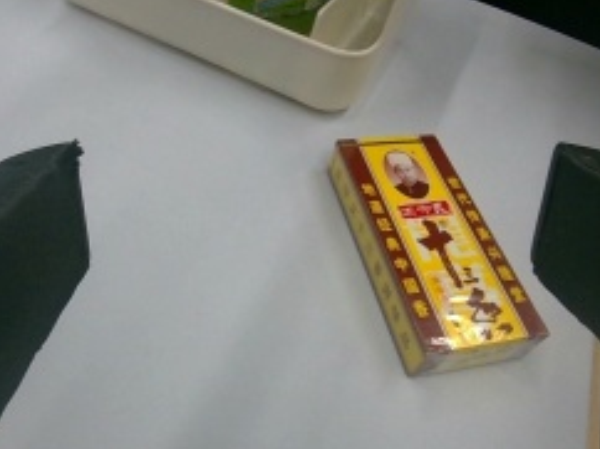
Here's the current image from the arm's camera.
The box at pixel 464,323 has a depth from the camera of 21.8 centimetres.
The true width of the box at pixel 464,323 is 6.2 centimetres.
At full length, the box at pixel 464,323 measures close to 12.0 centimetres.
